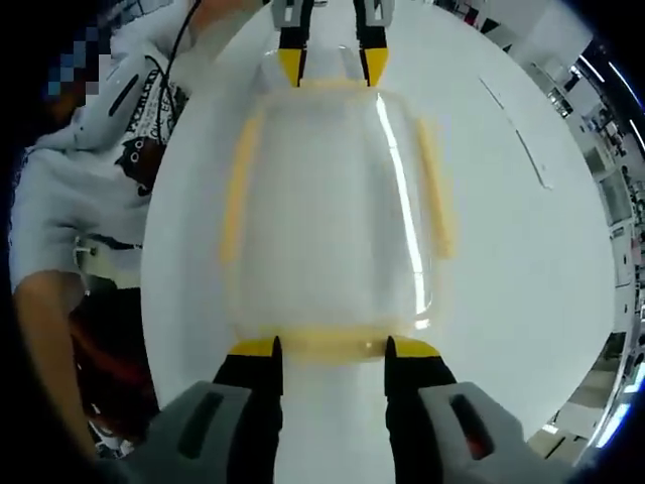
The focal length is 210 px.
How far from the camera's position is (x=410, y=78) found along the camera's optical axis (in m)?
0.233

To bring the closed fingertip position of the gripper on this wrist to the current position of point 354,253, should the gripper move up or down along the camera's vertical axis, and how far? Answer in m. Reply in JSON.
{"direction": "up", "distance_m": 0.049}

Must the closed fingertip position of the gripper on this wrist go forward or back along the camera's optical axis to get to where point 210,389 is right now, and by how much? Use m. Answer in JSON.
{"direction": "back", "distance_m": 0.078}

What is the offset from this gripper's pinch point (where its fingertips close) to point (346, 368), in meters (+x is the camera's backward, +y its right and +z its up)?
(-0.020, -0.002, -0.042)

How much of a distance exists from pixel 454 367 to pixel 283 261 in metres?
0.180

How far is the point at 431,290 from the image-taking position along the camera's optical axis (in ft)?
0.537

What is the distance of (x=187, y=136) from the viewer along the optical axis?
0.189m

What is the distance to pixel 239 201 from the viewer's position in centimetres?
17.3

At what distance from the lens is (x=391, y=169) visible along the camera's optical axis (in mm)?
187

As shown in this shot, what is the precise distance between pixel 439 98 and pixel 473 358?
0.331 metres

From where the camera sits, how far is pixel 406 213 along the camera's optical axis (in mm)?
178

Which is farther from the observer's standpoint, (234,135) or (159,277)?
(234,135)

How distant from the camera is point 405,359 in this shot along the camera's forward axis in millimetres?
79

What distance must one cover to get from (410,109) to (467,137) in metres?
0.082

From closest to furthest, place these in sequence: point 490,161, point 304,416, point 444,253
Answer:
point 304,416 < point 444,253 < point 490,161

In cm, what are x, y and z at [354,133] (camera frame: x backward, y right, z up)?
(-19.4, 2.0, 11.3)

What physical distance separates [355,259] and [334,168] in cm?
8.1

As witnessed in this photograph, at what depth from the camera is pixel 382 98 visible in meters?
0.213

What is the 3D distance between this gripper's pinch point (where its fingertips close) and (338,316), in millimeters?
29

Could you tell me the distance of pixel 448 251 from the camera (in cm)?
17.2

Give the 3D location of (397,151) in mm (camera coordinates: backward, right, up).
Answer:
(-193, 63, 94)

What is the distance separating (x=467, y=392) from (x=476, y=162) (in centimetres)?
24.7

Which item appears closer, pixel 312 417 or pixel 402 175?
pixel 312 417

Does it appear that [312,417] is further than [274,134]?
No

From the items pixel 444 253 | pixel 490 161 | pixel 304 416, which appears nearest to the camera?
pixel 304 416

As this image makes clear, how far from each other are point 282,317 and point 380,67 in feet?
0.739

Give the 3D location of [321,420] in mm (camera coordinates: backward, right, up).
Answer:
(-134, -10, -148)
